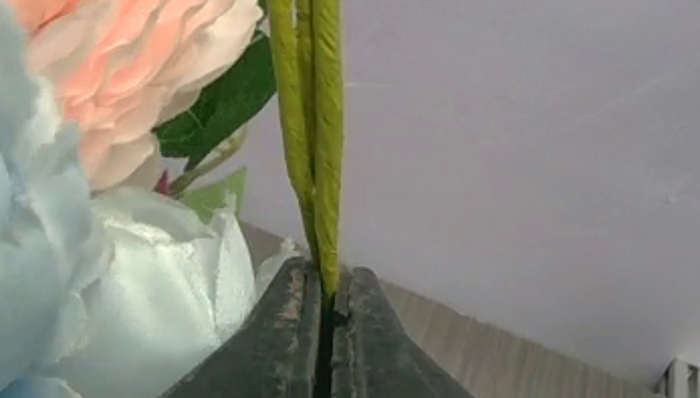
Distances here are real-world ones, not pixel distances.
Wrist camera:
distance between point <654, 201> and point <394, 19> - 9in
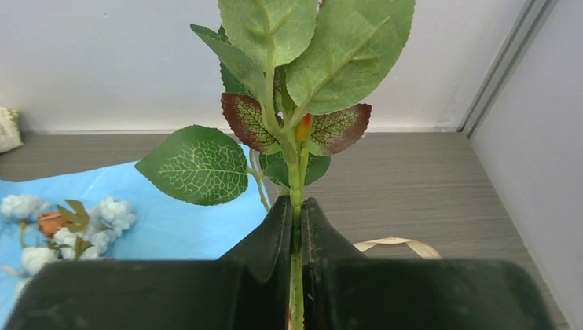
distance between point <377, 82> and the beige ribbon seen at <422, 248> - 20in
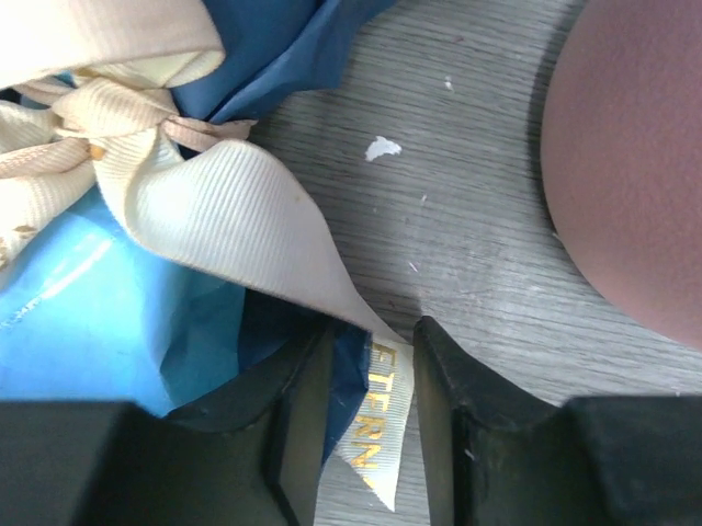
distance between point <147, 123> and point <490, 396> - 4in
